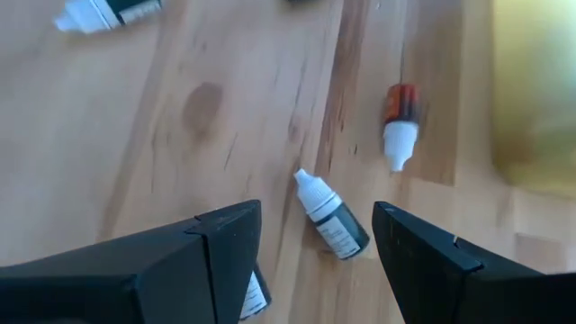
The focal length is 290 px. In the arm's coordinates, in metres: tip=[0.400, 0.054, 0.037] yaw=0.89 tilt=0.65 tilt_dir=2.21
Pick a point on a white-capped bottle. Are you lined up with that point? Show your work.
White-capped bottle: at (340, 229)
Spot straight below the gripper: (299, 220)
Offset right in the image ~ 0.017 m
Offset up in the image ~ -0.005 m
Image right, in the arm's axes = (cos(yaw), sin(yaw)) = (cos(0.89), sin(0.89)) = (0.629, 0.777)
Image up, in the arm's axes = (-sin(yaw), cos(yaw)) = (-0.777, 0.629)
Move = offset right * image right + offset up * image up = 0.017 * (0.629, 0.777) + (-0.005) * (-0.777, 0.629) = (0.015, 0.010) m
New position = tip + move = (0.400, 0.054) + (0.015, 0.010) = (0.415, 0.064) m
Distance to move = sqrt(0.015**2 + 0.010**2) = 0.018 m
Lined up (within 0.02 m)? 0.018 < 0.02, so yes
